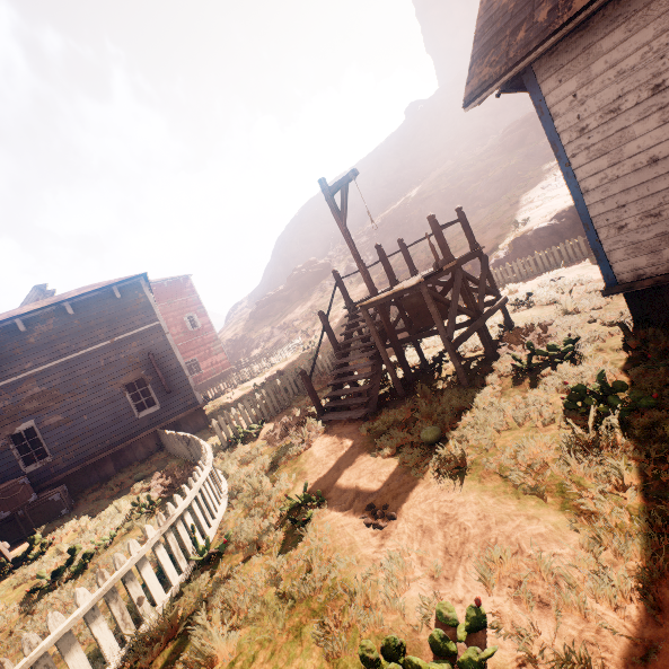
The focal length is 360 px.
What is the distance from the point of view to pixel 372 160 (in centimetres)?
7065

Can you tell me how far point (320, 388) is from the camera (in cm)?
1339

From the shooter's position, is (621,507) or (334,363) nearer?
(621,507)

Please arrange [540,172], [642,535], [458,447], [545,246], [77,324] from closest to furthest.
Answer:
1. [642,535]
2. [458,447]
3. [77,324]
4. [545,246]
5. [540,172]

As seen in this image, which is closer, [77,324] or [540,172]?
[77,324]

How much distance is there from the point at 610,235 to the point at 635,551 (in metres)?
5.08

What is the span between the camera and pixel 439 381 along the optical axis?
8.09 metres

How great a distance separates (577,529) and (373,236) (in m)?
52.8

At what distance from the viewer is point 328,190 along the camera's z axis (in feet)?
28.2

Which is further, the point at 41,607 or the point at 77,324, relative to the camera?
the point at 77,324

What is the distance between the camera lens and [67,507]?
12.1 meters

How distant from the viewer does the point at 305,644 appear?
3.37 meters

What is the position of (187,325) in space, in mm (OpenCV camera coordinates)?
(-14022, -898, 34421)

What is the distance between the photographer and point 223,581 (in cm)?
472

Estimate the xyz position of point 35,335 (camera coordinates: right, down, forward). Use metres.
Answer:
(-11.51, 0.03, 13.85)

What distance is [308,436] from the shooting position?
7850mm

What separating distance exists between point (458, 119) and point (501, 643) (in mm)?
72490

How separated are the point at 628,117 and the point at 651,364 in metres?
3.62

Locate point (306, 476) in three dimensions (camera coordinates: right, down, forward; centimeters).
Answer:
(-52, 261, 670)

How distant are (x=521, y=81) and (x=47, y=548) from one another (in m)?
15.6

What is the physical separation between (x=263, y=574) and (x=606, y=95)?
321 inches

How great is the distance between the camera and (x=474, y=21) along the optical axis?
66155 mm

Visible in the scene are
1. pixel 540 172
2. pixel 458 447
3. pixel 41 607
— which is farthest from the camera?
pixel 540 172
